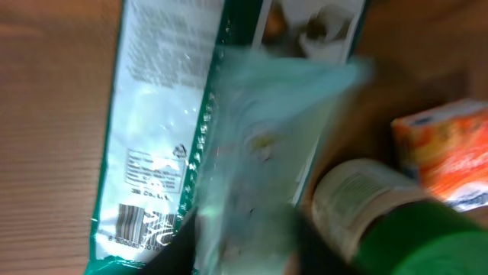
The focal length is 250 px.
Give me the in-plane correction for aiming the gripper at the green packet near (168,59). Measure in inches. Reply in plain English. Answer: 1.6 inches left and 2.1 inches up in the end effector's frame.
How far off is the barcode near (145,226) from the hand's fingertips (inches)? Reply in plain English. Answer: Around 3.8 inches, I'd say.
How far forward until the jaws are level with the green packet near (168,59) (inches)? Reply in plain English. Answer: Looks like 2.7 inches.
